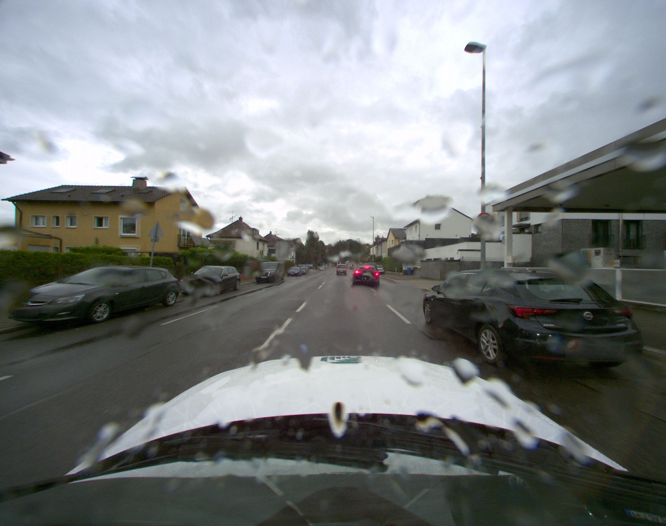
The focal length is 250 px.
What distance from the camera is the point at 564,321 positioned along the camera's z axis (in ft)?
9.92

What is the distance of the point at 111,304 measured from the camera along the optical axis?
7.10 meters

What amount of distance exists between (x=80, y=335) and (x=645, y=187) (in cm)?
1984

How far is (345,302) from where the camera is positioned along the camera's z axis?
1037cm

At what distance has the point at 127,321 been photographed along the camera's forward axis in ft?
23.2

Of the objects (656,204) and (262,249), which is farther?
(262,249)

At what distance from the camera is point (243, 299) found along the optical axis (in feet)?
37.9

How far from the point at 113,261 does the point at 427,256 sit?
32.3 meters

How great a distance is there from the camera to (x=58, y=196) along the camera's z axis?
910 inches

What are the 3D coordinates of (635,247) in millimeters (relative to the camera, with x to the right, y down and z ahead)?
(22691, -1054, 18999)

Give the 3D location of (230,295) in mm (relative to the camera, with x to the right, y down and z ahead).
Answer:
(-5553, 1755, 12936)

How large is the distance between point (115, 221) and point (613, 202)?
35.3 metres

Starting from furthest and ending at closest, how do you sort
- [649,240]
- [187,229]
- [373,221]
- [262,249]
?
1. [262,249]
2. [373,221]
3. [187,229]
4. [649,240]

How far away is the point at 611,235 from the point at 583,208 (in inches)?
337

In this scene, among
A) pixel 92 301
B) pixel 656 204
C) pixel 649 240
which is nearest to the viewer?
pixel 92 301

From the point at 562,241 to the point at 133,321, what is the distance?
26.1 m

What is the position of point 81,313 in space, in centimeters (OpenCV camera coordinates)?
(-654, 132, 636)

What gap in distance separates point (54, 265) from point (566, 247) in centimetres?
2953

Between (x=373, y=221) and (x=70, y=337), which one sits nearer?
(x=70, y=337)

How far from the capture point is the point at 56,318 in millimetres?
6036

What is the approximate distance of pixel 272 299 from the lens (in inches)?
448

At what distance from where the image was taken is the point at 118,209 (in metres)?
22.3

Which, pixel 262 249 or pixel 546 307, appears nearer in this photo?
pixel 546 307
